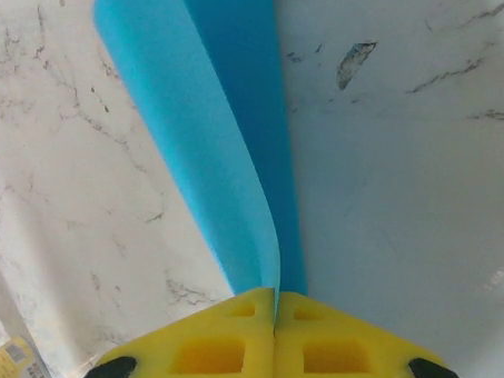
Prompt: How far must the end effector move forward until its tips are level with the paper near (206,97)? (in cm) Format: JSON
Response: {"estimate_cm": 5.0}

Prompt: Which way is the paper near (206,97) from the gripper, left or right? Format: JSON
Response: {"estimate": "left"}

